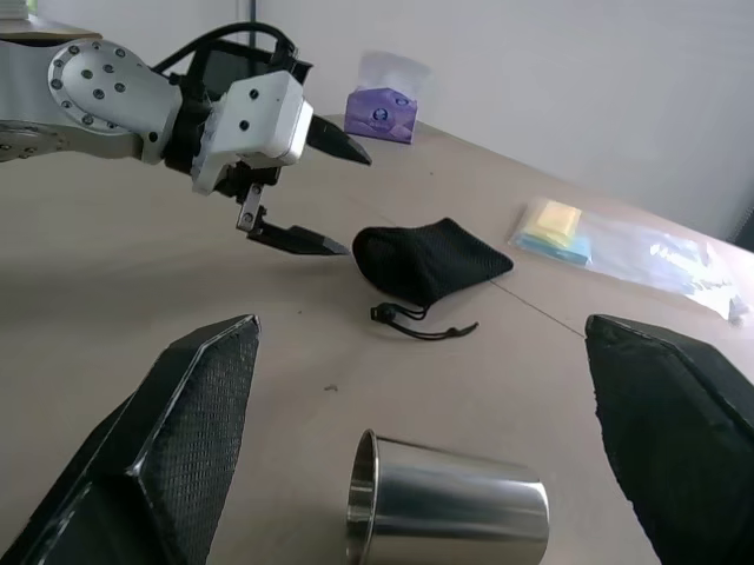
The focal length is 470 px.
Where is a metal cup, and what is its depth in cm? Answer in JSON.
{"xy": [449, 509], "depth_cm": 18.9}
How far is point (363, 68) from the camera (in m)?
0.743
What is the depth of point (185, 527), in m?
0.065
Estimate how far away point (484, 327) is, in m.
0.373
